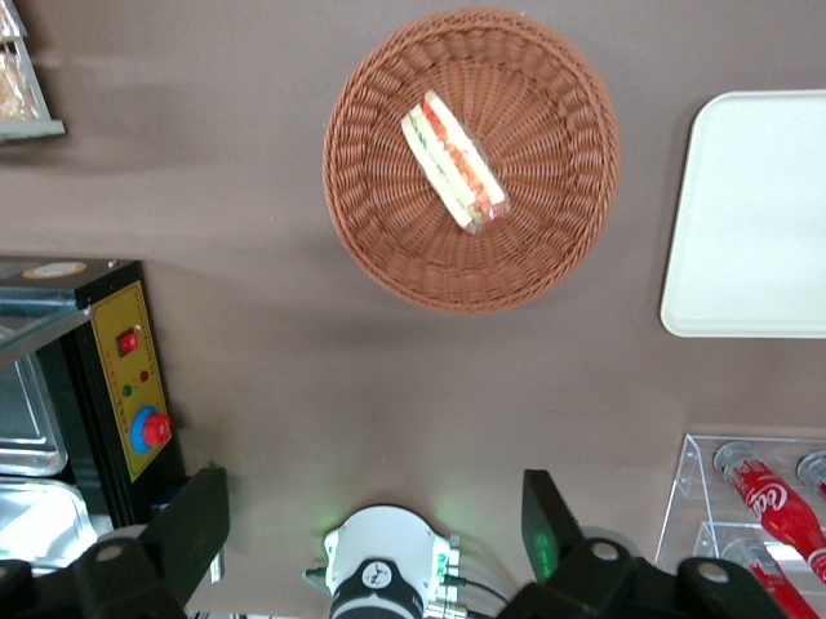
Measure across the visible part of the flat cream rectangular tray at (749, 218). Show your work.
Physical size ≈ 27.2 cm
Opposite edges: (742, 92), (742, 337)
Size in the image = 337 − 92 = 245 px
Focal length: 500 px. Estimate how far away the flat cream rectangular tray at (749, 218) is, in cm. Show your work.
Depth = focal length × physical size ÷ size in the image = 500 × 27.2 ÷ 245 = 55.5 cm
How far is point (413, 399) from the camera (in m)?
0.661
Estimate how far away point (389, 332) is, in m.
0.628
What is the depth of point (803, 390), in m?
0.615
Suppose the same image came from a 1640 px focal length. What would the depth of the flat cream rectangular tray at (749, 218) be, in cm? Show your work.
Depth = focal length × physical size ÷ size in the image = 1640 × 27.2 ÷ 245 = 182.1 cm
